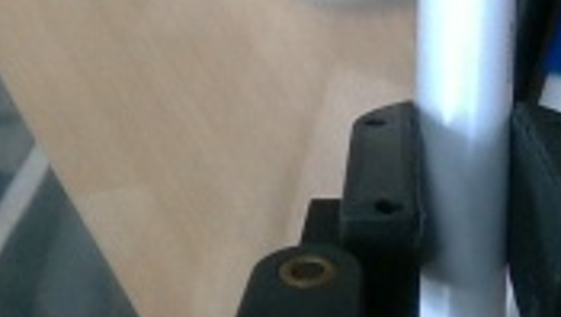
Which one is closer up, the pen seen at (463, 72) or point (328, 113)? pen seen at (463, 72)
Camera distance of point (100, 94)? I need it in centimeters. 22.3
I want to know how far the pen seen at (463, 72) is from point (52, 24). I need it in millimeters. 169
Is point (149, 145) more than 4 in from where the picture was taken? Yes
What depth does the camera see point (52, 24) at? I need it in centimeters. 23.2
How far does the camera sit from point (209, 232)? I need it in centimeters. 20.4
